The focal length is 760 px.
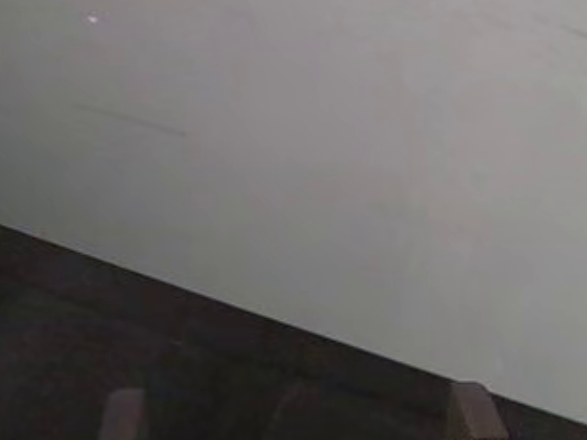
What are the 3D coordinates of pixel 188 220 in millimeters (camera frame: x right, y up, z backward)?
(-107, 0, -765)

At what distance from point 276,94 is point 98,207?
0.235 meters

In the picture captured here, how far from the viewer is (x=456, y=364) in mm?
769

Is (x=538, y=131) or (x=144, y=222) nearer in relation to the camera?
(x=538, y=131)

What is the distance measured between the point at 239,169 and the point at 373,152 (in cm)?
13.1

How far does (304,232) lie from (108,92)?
0.236m

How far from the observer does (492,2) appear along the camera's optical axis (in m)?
0.606

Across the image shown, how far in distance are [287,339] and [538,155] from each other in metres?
0.348

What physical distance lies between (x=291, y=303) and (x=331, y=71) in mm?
248

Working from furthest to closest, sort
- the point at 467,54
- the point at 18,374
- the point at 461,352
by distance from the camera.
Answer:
the point at 461,352
the point at 467,54
the point at 18,374

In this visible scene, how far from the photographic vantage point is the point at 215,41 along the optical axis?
2.208ft

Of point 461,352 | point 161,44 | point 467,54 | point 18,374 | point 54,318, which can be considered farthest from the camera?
point 461,352

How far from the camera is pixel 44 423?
0.328 m

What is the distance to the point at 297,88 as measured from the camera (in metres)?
0.676

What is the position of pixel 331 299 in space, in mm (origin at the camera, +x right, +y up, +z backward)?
(37, -77, -767)

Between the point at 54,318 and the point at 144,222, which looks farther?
the point at 144,222

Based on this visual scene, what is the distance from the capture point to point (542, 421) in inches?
15.61

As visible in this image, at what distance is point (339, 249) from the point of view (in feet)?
2.431

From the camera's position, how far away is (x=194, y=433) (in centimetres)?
34.1

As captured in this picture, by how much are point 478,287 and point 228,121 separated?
0.922ft

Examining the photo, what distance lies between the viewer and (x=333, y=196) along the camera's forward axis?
2.353ft

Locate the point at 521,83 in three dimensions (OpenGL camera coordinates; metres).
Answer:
(0.189, 0.115, -0.631)

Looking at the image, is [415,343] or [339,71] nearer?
[339,71]
